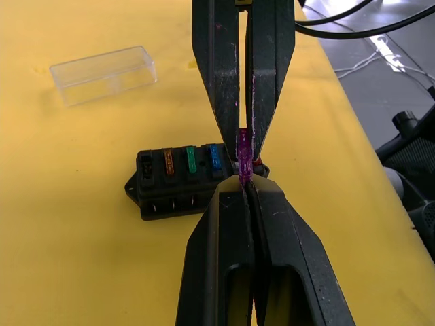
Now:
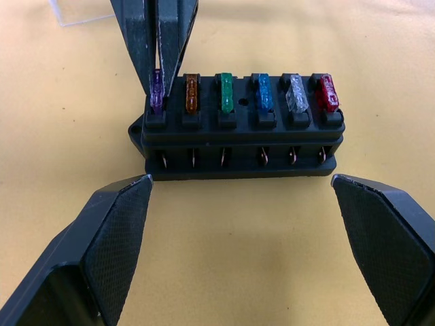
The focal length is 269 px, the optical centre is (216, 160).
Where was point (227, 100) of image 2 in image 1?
[192, 165]
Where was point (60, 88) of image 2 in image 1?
[71, 155]
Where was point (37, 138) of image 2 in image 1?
[59, 194]
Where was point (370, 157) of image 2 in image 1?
[290, 191]
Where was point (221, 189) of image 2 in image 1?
[192, 220]
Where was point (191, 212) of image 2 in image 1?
[173, 238]
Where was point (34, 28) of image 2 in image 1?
[45, 109]
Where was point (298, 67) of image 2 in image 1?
hidden
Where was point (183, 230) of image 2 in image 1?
[168, 250]
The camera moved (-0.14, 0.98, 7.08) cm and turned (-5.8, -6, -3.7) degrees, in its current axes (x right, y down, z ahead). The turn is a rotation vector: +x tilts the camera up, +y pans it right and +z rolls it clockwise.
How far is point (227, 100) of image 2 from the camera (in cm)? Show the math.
In image 1: (192, 165)
Lens distortion: small
Without the rotation = (192, 165) rotated by (5.8, 6, 3.7) degrees = (221, 137)
Shift in y = 137 - 100 = 37 px
Pixels from centre = 137 - 160 = -23 px
Depth = (focal length * move down - pixels from centre * move ahead) / shift = (269 * 0.98 - (-23) * 7.08) / 37 = (263.62 - (-162.84)) / 37 = 426.46 / 37 = 11.5 cm
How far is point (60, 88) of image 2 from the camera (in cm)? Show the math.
In image 1: (71, 155)
Lens distortion: small
Without the rotation = (71, 155) rotated by (5.8, 6, 3.7) degrees = (106, 120)
Shift in x = 106 - 60 = 46 px
Pixels from centre = 106 - 216 = -110 px
Depth = (focal length * move right - pixels from centre * move ahead) / shift = (269 * (-0.14) - (-110) * 7.08) / 46 = (-37.66 - (-778.8)) / 46 = 741.14 / 46 = 16.1 cm
